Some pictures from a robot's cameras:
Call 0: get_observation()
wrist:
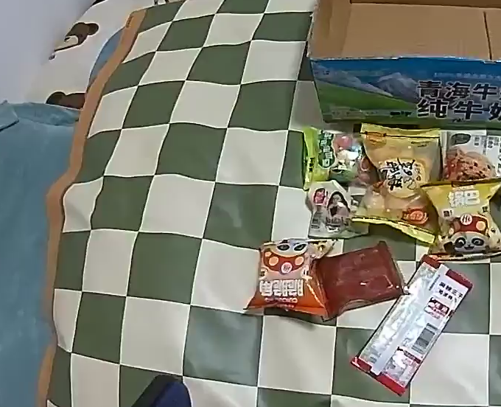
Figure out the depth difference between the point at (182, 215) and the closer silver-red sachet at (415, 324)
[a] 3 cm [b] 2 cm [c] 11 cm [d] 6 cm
c
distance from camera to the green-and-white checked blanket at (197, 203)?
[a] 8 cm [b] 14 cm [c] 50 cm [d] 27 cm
c
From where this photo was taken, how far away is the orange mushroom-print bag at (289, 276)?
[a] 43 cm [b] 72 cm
a
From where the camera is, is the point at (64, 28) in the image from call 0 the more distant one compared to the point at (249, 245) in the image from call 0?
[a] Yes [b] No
a
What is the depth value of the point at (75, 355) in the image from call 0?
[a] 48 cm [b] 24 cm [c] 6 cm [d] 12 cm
a
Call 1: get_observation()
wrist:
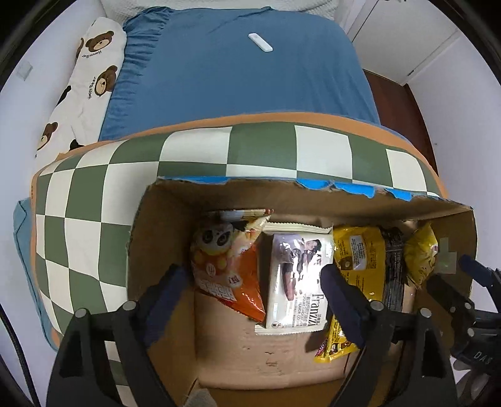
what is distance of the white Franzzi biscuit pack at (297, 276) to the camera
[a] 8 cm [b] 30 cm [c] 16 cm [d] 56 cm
c
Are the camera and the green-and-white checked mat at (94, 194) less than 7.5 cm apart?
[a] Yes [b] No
b
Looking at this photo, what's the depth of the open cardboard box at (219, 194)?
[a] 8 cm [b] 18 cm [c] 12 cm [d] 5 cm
c
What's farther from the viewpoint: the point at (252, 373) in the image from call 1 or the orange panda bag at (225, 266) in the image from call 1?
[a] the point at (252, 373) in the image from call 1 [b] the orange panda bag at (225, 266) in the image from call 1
a
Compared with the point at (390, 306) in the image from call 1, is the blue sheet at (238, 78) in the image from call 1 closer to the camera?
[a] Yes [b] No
b
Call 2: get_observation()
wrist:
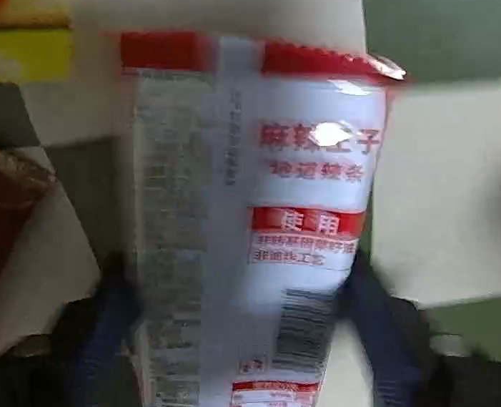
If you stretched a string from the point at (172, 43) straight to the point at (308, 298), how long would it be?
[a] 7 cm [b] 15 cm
a
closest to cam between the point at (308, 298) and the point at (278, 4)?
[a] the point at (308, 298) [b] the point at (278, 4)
b
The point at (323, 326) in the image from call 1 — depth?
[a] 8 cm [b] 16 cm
b
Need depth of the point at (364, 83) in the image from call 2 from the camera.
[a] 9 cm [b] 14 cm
a
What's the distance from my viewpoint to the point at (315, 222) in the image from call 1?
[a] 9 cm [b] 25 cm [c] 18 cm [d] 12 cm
c
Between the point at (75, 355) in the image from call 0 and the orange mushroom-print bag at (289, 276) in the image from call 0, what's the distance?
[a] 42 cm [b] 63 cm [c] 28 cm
c
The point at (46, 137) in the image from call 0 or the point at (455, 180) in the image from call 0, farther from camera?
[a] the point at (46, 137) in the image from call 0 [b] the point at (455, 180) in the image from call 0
a
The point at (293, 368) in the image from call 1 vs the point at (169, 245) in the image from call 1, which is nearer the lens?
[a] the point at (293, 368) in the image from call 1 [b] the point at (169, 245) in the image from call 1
b
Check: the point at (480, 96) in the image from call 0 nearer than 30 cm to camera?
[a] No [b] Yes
a
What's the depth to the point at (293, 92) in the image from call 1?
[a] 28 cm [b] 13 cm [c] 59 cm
c
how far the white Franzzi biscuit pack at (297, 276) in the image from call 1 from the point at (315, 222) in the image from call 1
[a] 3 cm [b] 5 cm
b
